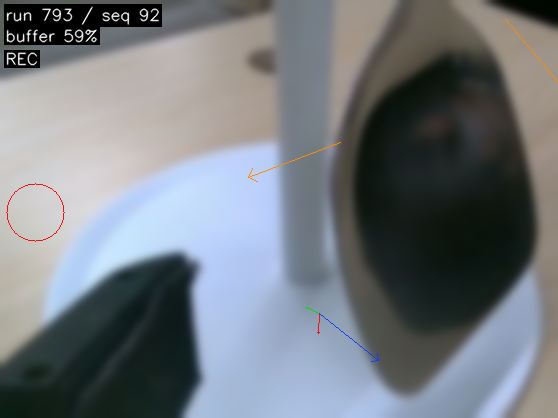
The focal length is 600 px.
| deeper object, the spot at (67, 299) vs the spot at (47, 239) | spot at (47, 239) |
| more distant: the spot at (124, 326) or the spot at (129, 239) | spot at (129, 239) |
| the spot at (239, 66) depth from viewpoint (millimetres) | 455 |
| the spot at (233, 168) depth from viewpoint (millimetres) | 328 |
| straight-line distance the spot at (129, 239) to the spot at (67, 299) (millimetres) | 41 |
